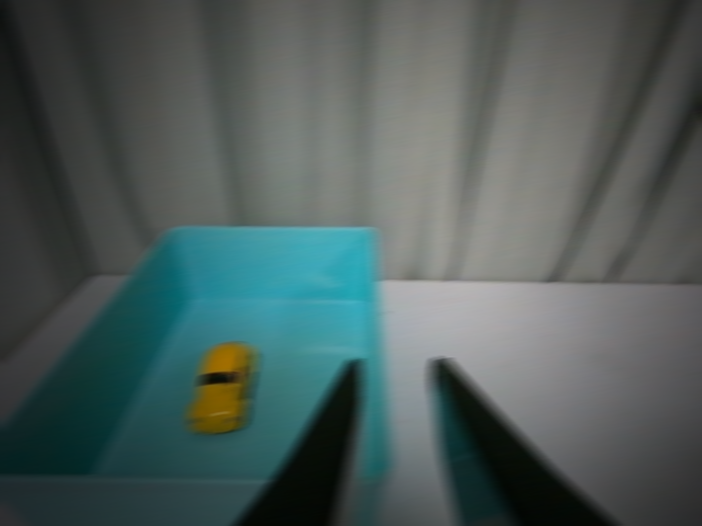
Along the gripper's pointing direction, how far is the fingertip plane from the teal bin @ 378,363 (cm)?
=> 17 cm ahead.
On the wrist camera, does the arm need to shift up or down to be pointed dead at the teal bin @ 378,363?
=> Down.
